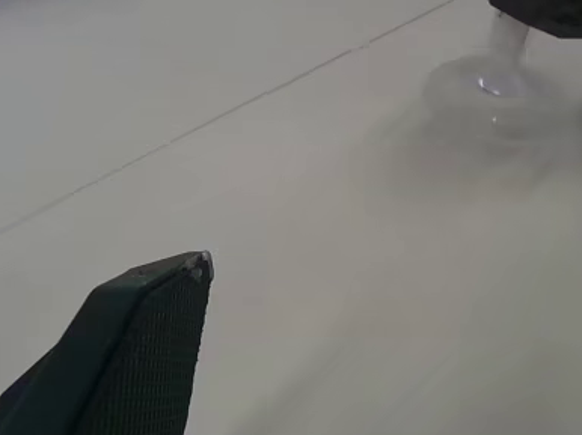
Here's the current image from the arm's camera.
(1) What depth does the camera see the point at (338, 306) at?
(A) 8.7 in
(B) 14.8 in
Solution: (A) 8.7 in
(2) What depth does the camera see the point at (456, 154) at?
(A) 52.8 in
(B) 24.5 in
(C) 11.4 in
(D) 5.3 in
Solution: (C) 11.4 in
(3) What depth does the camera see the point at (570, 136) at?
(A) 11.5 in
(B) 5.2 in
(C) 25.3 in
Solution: (A) 11.5 in
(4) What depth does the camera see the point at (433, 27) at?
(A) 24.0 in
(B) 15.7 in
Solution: (B) 15.7 in
